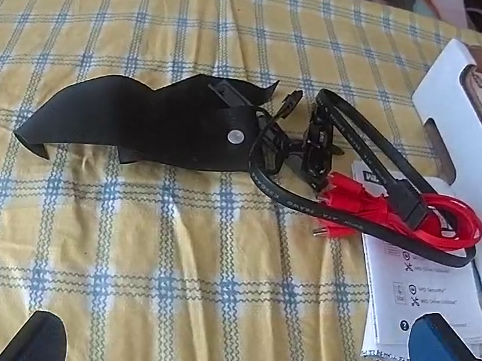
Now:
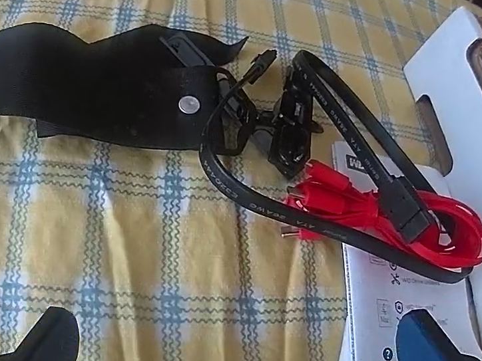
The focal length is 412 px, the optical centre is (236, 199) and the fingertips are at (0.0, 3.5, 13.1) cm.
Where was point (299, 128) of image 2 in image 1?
[323, 150]
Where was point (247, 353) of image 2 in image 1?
[290, 326]
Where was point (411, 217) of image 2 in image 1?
[412, 209]
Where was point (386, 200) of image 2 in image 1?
[393, 199]
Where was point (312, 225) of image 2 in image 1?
[335, 218]
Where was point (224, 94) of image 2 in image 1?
[263, 127]
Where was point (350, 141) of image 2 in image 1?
[363, 157]
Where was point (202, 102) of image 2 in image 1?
[246, 134]
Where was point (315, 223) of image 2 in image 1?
[337, 216]
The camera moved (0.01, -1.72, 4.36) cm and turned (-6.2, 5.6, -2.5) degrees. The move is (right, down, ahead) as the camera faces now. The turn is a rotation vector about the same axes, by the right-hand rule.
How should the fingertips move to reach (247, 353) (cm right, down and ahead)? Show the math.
Match in image 1: (290, 326)
Lens distortion: small
With the camera's turn undone = (290, 326) rotated by (6.2, -5.6, 2.5) degrees = (244, 279)
Disparity in y = 279 - 353 = -74 px
Pixels from centre = 279 - 199 = 80 px
Depth = (focal length * move down - pixels from centre * move ahead) / disparity = (412 * (-1.72) - 80 * 4.36) / (-74) = (-708.64 - 348.8) / (-74) = -1057.44 / (-74) = 14.3 cm
Right of the camera: about 0.4 cm
Down from the camera: about 5.6 cm
Offset = (right, down, depth) - fingertips = (0.4, 5.6, 14.3) - (0.0, 3.5, 13.1) = (0.4, 2.1, 1.2) cm
Would closing now pinch that exact spot? no
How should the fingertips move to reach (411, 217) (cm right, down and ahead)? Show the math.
Match in image 1: (412, 209)
Lens distortion: large, but it has little effect on this depth
With the camera's turn undone = (412, 209) rotated by (6.2, -5.6, 2.5) degrees = (367, 171)
Disparity in y = 171 - 217 = -46 px
Pixels from centre = 171 - 199 = -28 px
Depth = (focal length * move down - pixels from centre * move ahead) / disparity = (412 * (-1.72) - (-28) * 4.36) / (-46) = (-708.64 - (-122.08)) / (-46) = -586.56 / (-46) = 12.8 cm
Right of the camera: about 5.8 cm
Down from the camera: about 0.6 cm
Offset = (right, down, depth) - fingertips = (5.8, 0.6, 12.8) - (0.0, 3.5, 13.1) = (5.8, -2.9, -0.3) cm
Would closing now pinch that exact spot? no
